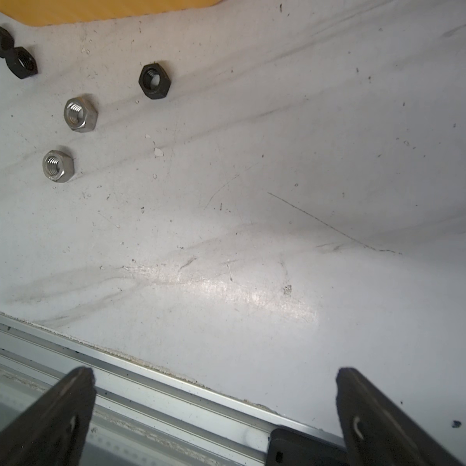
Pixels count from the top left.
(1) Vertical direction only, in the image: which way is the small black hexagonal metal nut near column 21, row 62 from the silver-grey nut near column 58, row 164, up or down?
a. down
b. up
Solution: b
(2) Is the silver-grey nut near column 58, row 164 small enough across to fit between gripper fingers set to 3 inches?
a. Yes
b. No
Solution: a
